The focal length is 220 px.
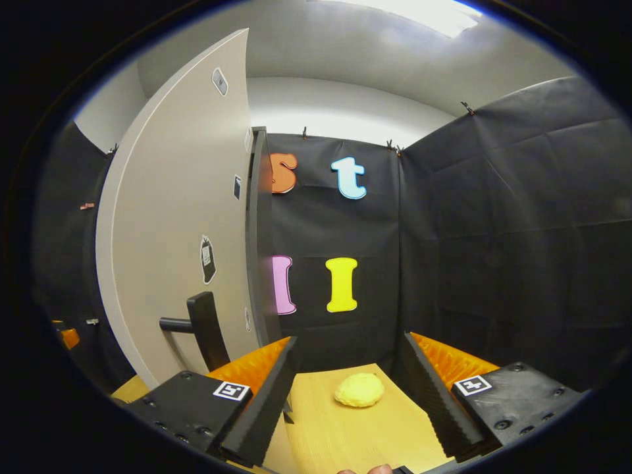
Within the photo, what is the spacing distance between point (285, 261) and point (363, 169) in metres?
0.676

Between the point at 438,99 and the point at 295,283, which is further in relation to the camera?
the point at 438,99

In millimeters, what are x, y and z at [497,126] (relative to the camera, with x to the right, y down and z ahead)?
(601, -452, 426)

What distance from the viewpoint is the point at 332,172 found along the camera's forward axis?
3.374ft

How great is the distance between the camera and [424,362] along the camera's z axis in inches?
3.37

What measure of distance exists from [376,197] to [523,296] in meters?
0.865

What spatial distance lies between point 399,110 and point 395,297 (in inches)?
63.73

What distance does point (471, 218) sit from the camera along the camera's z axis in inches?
23.79

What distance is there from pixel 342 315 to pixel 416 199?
74.9 centimetres

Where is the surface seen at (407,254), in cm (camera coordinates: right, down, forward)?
(45.6, 9.9, 97.6)

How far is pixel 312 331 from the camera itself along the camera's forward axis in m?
0.924

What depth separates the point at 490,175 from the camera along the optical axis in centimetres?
50.7

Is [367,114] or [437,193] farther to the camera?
[367,114]

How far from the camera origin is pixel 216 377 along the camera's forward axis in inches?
3.03

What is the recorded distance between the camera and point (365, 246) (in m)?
1.011

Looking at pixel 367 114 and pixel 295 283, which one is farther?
pixel 367 114

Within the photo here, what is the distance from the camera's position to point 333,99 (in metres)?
1.242
